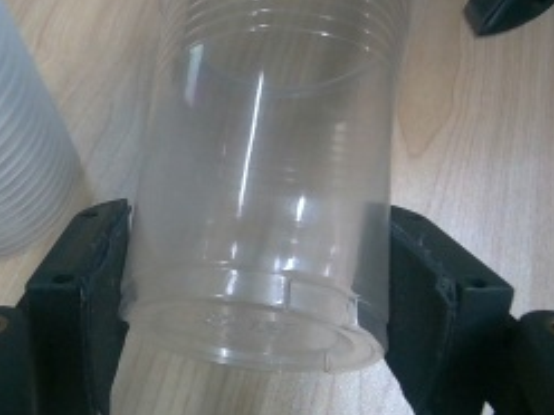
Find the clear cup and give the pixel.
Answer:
(264,179)

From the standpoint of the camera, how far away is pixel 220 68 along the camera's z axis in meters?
0.087

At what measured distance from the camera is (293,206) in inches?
3.20

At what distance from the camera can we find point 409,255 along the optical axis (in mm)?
90

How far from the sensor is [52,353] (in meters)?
0.070

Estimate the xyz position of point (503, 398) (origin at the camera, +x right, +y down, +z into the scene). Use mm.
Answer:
(33, 29, 77)

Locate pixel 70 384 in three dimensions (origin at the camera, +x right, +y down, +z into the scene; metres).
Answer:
(-0.032, 0.028, 0.072)

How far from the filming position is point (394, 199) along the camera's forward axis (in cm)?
19.7

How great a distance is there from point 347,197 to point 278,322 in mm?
24

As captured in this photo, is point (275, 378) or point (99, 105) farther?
point (99, 105)

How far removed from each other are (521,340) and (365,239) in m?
0.027

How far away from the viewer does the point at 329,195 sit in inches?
3.30

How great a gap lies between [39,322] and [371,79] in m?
0.071

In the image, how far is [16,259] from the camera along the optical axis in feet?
0.560

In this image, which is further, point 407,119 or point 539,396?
point 407,119

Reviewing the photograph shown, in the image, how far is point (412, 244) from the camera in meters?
0.090

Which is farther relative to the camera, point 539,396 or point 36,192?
point 36,192

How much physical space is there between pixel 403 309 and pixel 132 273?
1.92 inches
